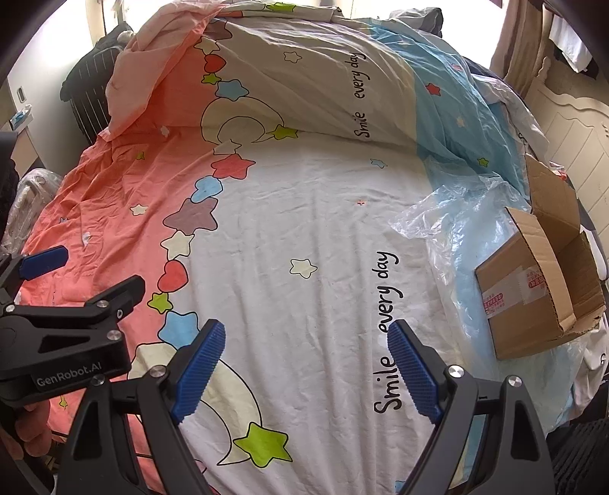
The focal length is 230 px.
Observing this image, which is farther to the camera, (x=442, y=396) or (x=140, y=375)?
(x=140, y=375)

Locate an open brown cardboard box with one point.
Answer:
(541,293)

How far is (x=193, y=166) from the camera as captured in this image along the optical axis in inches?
14.54

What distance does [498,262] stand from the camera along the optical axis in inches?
9.95

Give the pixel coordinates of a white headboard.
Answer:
(579, 126)

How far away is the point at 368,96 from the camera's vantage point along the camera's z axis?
0.360 meters

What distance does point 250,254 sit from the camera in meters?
0.302

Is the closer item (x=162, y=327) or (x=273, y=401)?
(x=273, y=401)

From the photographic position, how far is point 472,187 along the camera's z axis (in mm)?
352

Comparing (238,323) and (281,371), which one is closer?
(281,371)

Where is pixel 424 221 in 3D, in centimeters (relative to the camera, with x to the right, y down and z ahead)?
(18.9, -6.2, 33.1)

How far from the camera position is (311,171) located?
38.7 cm

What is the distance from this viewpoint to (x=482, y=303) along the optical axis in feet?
0.942

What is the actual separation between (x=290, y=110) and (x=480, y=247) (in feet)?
1.492

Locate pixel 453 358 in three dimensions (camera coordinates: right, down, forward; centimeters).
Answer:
(19.7, 13.0, 24.6)

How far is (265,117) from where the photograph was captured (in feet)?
1.412

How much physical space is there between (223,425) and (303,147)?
1.551ft

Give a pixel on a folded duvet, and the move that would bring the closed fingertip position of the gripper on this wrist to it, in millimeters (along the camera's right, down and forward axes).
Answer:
(305, 76), offset (-1, -390, 217)

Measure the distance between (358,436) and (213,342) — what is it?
0.691 ft

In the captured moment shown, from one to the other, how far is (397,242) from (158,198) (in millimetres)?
388

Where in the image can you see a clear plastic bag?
(449, 213)
